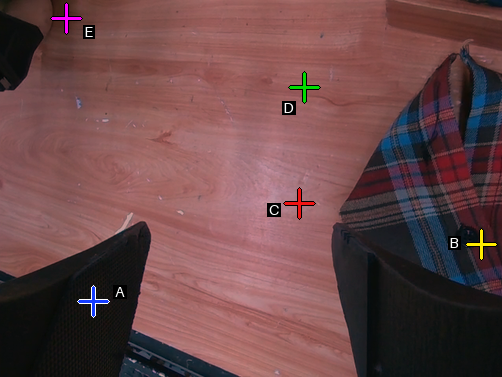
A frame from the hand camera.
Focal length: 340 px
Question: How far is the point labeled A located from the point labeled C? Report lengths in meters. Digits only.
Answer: 0.192

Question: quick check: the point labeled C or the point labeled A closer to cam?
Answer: point labeled A

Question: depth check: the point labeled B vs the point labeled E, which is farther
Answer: point labeled E

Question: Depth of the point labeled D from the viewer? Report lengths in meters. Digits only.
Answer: 0.256

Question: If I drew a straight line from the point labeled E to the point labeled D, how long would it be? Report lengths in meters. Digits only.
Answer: 0.271

